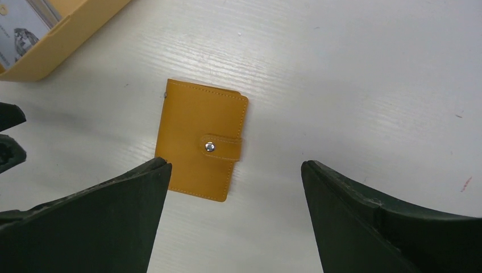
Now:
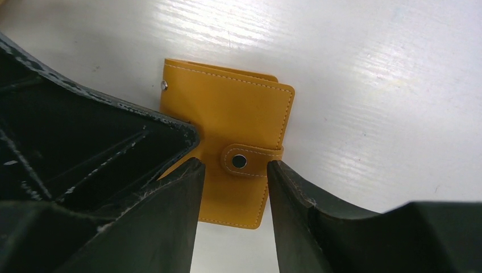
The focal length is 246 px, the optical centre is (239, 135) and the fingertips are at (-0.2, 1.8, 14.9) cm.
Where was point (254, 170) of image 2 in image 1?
[221, 154]
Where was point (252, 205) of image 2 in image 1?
[219, 182]
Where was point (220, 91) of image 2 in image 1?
[201, 99]
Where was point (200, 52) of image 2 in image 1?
[191, 76]
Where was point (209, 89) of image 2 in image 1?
[194, 98]
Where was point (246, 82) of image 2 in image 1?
[218, 94]
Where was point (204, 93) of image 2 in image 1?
[191, 100]
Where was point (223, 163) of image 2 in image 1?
[199, 148]
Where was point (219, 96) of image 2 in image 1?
[200, 103]
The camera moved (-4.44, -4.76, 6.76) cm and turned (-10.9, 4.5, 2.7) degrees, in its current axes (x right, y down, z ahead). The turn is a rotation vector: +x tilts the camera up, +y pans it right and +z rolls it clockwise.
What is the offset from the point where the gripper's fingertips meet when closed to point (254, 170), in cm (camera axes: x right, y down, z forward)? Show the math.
Same point in image 1: (221, 154)
Lens distortion: small
Without the rotation = (221, 154) rotated by (10.9, -4.5, -2.7) degrees = (201, 108)
Shift in y = 108 - 170 = -62 px
Pixels from centre = 108 - 135 = -27 px
Depth = (focal length * move down - pixels from centre * move ahead) / shift = (246 * (-4.76) - (-27) * 6.76) / (-62) = (-1170.96 - (-182.52)) / (-62) = -988.44 / (-62) = 15.9 cm
Right of the camera = (x - centre x) * depth / focal length = (254 - 239) * 15.9 / 246 = 1.0 cm
Down from the camera = (y - centre y) * depth / focal length = (170 - 135) * 15.9 / 246 = 2.3 cm
From the fingertips = (right, down, depth) - fingertips = (1.0, 2.3, 15.9) - (-0.2, 1.8, 14.9) = (1.2, 0.5, 1.0) cm
If I closed now, would that point be between the fingertips? maybe
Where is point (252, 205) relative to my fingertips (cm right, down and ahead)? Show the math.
Same point in image 1: (219, 182)
Lens distortion: small
Without the rotation = (219, 182) rotated by (10.9, -4.5, -2.7) degrees = (201, 136)
Shift in y = 136 - 205 = -69 px
Pixels from centre = 136 - 135 = 1 px
Depth = (focal length * move down - pixels from centre * move ahead) / shift = (246 * (-4.76) - 1 * 6.76) / (-69) = (-1170.96 - 6.76) / (-69) = -1177.72 / (-69) = 17.1 cm
Right of the camera = (x - centre x) * depth / focal length = (252 - 239) * 17.1 / 246 = 0.9 cm
Down from the camera = (y - centre y) * depth / focal length = (205 - 135) * 17.1 / 246 = 4.9 cm
From the fingertips = (right, down, depth) - fingertips = (0.9, 4.9, 17.1) - (-0.2, 1.8, 14.9) = (1.1, 3.1, 2.2) cm
If I closed now, would that point be between the fingertips? no
